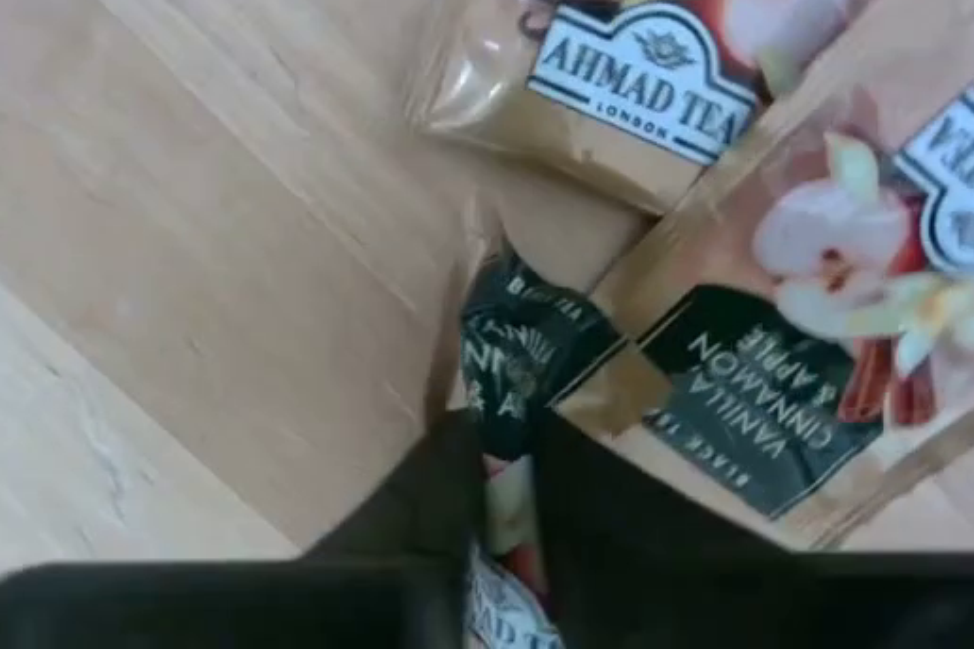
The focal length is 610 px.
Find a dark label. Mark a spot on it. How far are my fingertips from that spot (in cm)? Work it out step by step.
Where the fingertips would meet: pixel (491, 422), depth ≈ 11.0 cm
Dark label: pixel (759, 376), depth ≈ 9.6 cm
Ahead = object depth − fingertip depth = 9.6 − 11.0 = -1.4 cm
Right of the fingertips ≈ 4.1 cm
Down from the fingertips ≈ -0.9 cm
Straight-line distance = √(ahead² + right² + down²) = √((-1.4)² + 4.1² + (-0.9)²) = 4.4 cm
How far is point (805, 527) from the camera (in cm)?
10.2
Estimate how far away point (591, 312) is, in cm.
9.8
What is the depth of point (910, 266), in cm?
9.1
